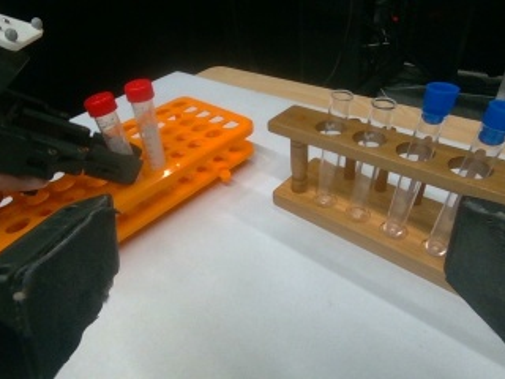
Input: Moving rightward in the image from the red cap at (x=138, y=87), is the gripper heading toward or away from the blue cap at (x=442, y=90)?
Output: toward
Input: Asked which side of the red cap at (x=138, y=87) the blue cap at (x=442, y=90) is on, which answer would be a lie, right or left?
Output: left
